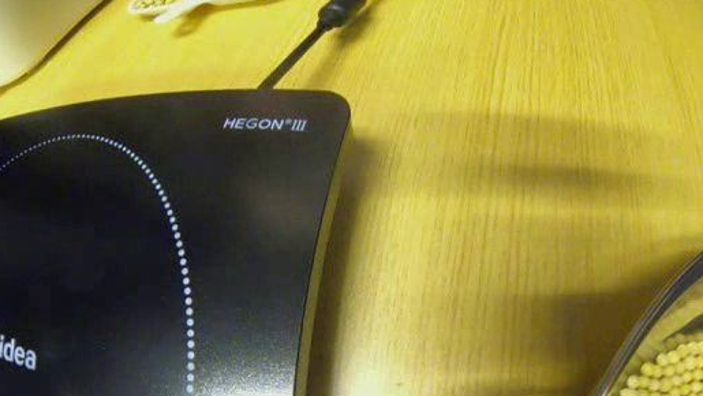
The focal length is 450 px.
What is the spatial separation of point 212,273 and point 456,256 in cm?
9.9

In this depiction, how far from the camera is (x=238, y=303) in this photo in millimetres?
136

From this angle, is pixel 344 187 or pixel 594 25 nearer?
pixel 344 187

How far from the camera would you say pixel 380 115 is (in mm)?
217

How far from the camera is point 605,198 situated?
0.183m

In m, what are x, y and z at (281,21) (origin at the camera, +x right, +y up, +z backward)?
(-0.055, 0.134, -0.268)

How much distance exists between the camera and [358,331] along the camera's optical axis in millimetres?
167

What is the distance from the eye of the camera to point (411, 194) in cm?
19.3

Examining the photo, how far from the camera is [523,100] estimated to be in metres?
0.215

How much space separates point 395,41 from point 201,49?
12.7cm

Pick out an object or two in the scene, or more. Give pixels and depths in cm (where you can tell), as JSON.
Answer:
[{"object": "tabletop", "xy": [488, 146], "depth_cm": 20.2}, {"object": "induction cooktop", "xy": [92, 325]}]

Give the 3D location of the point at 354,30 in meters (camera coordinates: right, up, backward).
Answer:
(-0.006, 0.117, -0.253)

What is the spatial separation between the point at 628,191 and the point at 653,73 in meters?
0.114

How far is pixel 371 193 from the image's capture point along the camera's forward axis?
0.642ft

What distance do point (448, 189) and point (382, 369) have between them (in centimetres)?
9.3

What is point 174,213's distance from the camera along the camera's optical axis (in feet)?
0.506

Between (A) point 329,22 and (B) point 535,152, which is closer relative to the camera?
(B) point 535,152

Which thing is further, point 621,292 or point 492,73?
point 492,73
